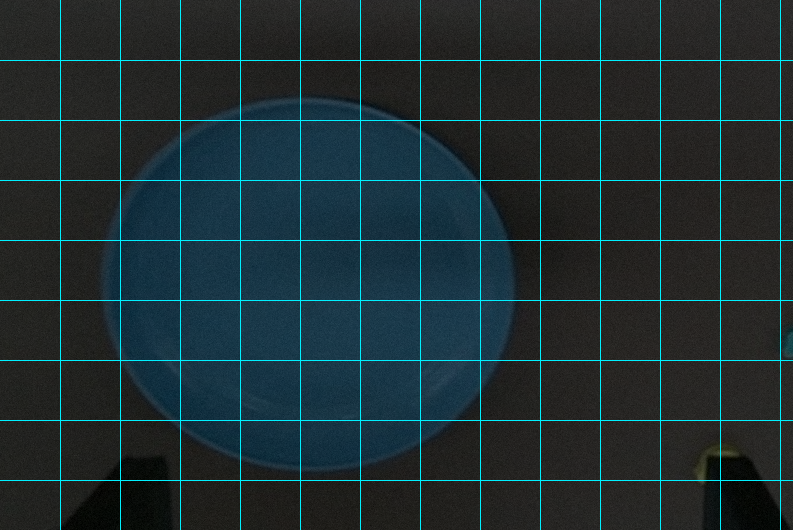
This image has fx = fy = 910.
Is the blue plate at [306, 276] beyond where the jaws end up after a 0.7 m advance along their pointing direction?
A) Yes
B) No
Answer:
B
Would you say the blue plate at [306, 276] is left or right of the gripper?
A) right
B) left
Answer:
B
